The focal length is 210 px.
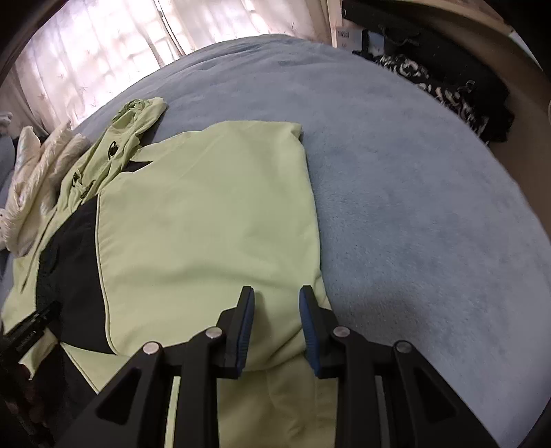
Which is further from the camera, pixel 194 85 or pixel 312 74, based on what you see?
pixel 194 85

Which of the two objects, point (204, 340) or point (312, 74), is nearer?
point (204, 340)

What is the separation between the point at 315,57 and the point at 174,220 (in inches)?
18.55

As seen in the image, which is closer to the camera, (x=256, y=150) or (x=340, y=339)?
(x=340, y=339)

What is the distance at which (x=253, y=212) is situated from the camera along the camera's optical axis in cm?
14.2

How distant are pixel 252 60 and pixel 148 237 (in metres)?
0.491

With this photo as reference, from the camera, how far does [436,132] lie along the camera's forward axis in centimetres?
17.2

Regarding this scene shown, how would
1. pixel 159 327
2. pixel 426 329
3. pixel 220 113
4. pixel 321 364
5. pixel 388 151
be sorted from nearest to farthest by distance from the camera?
pixel 321 364 < pixel 426 329 < pixel 159 327 < pixel 388 151 < pixel 220 113

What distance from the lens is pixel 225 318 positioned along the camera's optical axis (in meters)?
0.089

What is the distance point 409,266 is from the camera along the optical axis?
0.110 m

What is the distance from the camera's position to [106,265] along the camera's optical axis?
6.02 inches

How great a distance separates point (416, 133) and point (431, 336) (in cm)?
20.2

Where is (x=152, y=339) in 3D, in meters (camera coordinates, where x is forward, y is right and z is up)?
(0.108, -0.080, -0.067)

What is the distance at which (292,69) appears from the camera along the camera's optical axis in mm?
311

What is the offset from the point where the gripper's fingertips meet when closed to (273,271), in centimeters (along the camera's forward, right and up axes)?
(-1.0, -0.3, 1.7)

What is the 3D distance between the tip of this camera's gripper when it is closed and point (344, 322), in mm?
45

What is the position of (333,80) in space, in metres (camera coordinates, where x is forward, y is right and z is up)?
(0.261, 0.091, 0.253)

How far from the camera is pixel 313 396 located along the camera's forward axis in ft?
0.274

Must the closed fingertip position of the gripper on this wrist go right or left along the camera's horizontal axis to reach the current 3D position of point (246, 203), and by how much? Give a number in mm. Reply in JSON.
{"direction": "left", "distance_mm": 22}

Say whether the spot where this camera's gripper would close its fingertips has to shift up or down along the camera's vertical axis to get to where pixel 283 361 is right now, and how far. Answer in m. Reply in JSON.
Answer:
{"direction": "down", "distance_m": 0.030}

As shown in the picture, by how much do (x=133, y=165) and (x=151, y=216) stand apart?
12.4cm

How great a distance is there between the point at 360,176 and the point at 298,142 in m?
0.061

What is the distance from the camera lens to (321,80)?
10.38 inches

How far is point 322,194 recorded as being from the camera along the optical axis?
5.85 inches

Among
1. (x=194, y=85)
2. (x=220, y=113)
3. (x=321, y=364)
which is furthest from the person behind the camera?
(x=194, y=85)

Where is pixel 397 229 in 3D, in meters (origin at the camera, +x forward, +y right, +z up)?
(0.124, 0.081, 0.005)

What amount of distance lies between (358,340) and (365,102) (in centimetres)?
26.8
